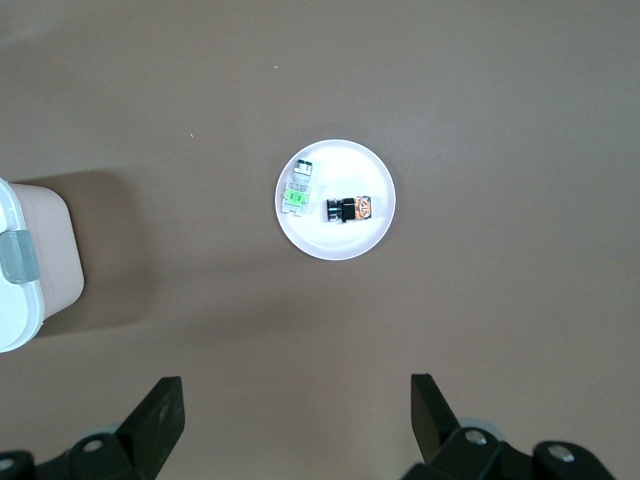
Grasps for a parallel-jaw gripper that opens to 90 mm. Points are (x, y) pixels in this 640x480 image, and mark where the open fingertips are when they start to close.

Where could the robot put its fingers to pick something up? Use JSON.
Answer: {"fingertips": [[348, 191], [351, 227]]}

